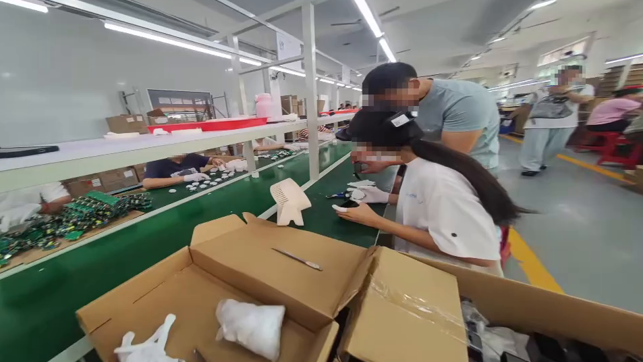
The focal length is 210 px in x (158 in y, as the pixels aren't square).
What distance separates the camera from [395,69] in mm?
896

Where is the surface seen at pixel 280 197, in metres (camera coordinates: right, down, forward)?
(-0.138, 0.076, 0.732)

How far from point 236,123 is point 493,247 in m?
0.814

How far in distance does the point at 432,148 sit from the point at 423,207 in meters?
0.223

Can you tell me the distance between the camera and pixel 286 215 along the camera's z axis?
0.735 m

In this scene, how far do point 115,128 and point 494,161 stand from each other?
3.805 m

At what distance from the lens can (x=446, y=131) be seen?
3.483 feet

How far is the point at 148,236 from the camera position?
3.016 feet

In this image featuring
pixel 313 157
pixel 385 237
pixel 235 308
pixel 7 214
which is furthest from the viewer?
pixel 313 157

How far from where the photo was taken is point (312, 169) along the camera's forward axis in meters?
1.266

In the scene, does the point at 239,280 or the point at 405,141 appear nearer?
the point at 239,280

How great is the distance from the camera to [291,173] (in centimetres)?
685.3

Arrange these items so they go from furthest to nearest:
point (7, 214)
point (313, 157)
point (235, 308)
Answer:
point (313, 157), point (7, 214), point (235, 308)

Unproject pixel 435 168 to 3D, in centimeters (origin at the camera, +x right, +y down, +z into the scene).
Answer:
(27.3, -4.7, 67.0)

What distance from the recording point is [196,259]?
0.536 m

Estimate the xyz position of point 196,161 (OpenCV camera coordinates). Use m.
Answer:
(-0.942, -0.185, 1.456)

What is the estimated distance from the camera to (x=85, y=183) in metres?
2.268

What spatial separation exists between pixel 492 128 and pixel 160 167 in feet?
5.719

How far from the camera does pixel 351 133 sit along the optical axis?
0.844m

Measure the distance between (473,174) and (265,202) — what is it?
109.8 centimetres

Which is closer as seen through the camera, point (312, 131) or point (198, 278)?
point (198, 278)

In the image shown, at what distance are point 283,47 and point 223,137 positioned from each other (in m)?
0.967

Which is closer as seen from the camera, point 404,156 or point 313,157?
point 404,156
